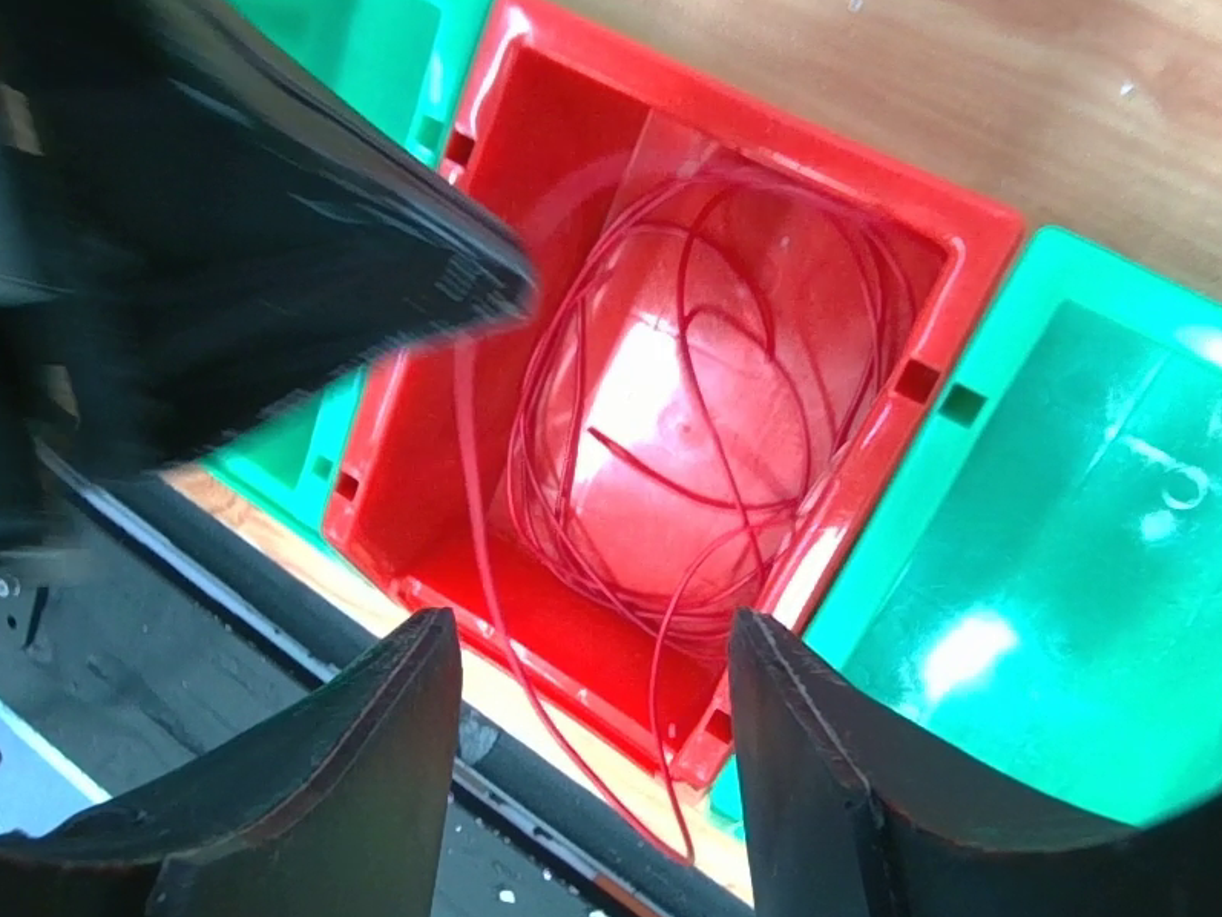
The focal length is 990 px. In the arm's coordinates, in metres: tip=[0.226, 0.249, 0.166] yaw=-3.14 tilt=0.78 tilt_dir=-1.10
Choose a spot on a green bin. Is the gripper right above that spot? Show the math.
Green bin: pixel (1215, 571)
Where the gripper would land: (806, 477)
Error right in the image ≈ 0.103 m
Error up in the image ≈ -0.017 m
Image right, in the arm's axes = (cos(yaw), sin(yaw)) = (cos(-3.14), sin(-3.14)) = (-1.000, -0.002)
Image up, in the arm's axes = (-sin(yaw), cos(yaw)) = (0.002, -1.000)
Move = error right * image right + error up * image up = 0.103 * (-1.000, -0.002) + (-0.017) * (0.002, -1.000) = (-0.103, 0.017) m
Goal = tip + move = (0.226, 0.249) + (-0.103, 0.017) = (0.123, 0.266) m
Distance to move = sqrt((-0.103)^2 + 0.017^2) = 0.104 m
Lined up (within 0.02 m)? 0.104 >= 0.02, so no
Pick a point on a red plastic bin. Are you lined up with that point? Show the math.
Red plastic bin: pixel (588, 123)
Where the gripper would land: (806, 477)
Error right in the image ≈ -0.053 m
Error up in the image ≈ 0.095 m
Image right, in the arm's axes = (cos(yaw), sin(yaw)) = (cos(-3.14), sin(-3.14)) = (-1.000, -0.002)
Image up, in the arm's axes = (-sin(yaw), cos(yaw)) = (0.002, -1.000)
Move = error right * image right + error up * image up = -0.053 * (-1.000, -0.002) + 0.095 * (0.002, -1.000) = (0.053, -0.095) m
Goal = tip + move = (0.226, 0.249) + (0.053, -0.095) = (0.279, 0.154) m
Distance to move = sqrt(0.053^2 + (-0.095)^2) = 0.109 m
Lined up (within 0.02 m)? 0.109 >= 0.02, so no
